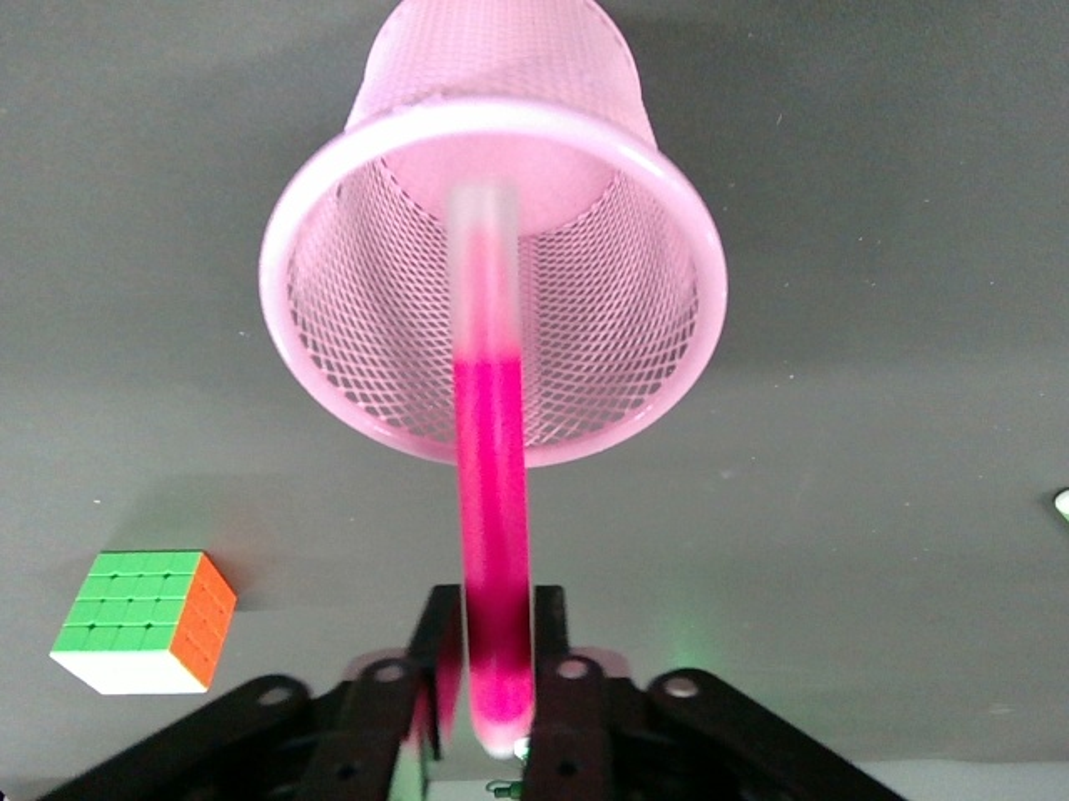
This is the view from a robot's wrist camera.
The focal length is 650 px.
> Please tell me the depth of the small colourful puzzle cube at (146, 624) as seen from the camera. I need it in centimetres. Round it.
34 centimetres
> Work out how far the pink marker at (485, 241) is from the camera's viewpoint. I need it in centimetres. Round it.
13 centimetres
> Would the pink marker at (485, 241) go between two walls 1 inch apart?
Yes
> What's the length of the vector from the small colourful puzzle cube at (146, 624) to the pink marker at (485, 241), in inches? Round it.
13 inches
